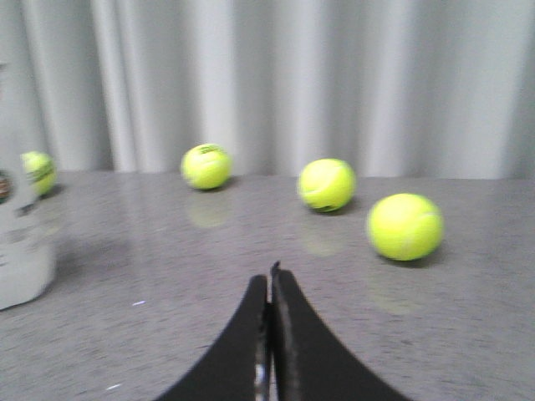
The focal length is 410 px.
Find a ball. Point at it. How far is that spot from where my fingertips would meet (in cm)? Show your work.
Where the fingertips would meet: at (275, 303), depth ~ 11.7 cm
Ball: at (405, 225), depth ~ 38.6 cm
Ahead = object depth - fingertip depth = 38.6 - 11.7 = 26.9 cm
Right of the fingertips ~ 12.9 cm
Down from the fingertips ~ 0.1 cm
Distance = sqrt(ahead**2 + right**2 + down**2) = sqrt(26.9**2 + 12.9**2 + 0.1**2) = 29.8 cm
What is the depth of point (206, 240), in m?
0.475
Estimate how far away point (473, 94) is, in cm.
58.3
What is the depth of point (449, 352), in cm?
30.2
